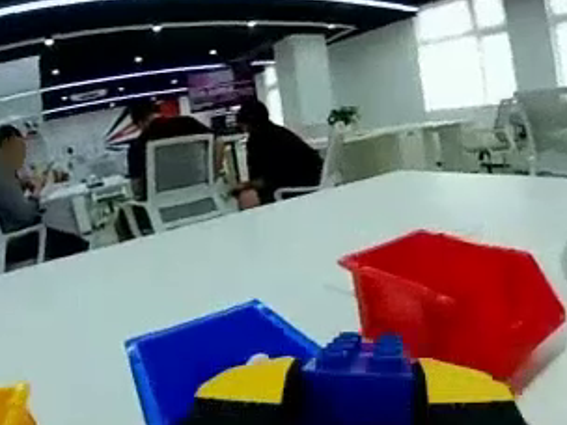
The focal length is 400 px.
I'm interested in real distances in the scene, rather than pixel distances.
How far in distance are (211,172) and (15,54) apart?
3.607 meters

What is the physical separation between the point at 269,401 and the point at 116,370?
1.120 feet

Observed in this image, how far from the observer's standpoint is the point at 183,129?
2.314 m

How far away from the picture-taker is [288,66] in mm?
5680

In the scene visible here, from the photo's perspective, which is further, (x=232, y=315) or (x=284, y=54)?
(x=284, y=54)

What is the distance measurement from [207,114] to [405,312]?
320.1 centimetres

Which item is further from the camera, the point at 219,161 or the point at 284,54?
the point at 284,54

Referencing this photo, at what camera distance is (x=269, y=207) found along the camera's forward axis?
100.9cm

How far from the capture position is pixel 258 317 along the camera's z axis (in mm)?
289

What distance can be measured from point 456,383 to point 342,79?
21.284 ft

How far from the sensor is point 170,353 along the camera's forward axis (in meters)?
0.264

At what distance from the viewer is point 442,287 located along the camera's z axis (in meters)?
0.370

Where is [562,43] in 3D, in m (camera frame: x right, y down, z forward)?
(3.137, -1.909, 3.361)

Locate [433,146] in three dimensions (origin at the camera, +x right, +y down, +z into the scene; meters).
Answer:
(1.733, -0.759, 4.293)

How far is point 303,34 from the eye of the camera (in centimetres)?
561.9

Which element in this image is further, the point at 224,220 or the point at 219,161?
the point at 219,161

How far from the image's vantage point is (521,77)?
12.904 ft
